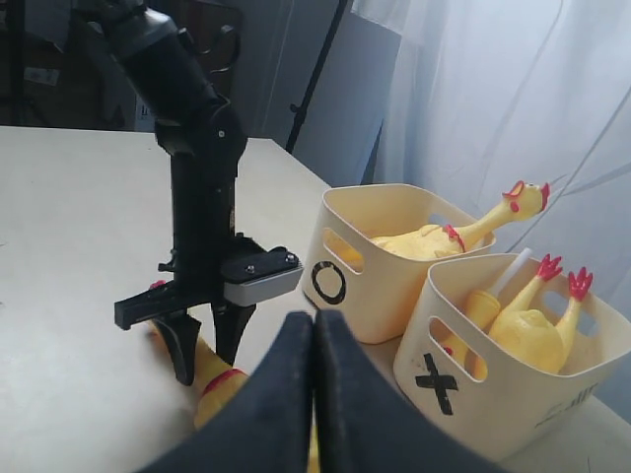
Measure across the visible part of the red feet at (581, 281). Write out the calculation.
True size ≈ 4.2 cm
Opposite edges: (581, 269), (581, 301)
Size in pixels = 301 - 269 = 32 px
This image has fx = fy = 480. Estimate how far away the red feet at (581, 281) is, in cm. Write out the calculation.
Depth = focal length · true size / size in pixels = 480 · 4.2 / 32 = 63.0 cm
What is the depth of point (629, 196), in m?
0.751
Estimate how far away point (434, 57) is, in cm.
105.2
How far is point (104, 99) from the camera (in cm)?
193.3
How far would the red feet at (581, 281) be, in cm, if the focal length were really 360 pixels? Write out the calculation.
Depth = focal length · true size / size in pixels = 360 · 4.2 / 32 = 47.2 cm
